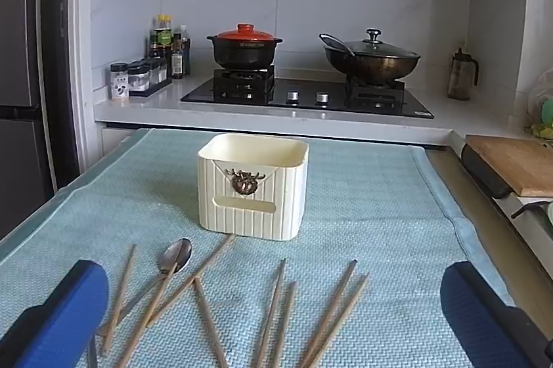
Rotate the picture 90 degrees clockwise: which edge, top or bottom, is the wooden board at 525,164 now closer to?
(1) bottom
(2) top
(1) bottom
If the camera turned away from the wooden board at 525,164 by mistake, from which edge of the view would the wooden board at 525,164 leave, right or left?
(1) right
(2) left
(1) right
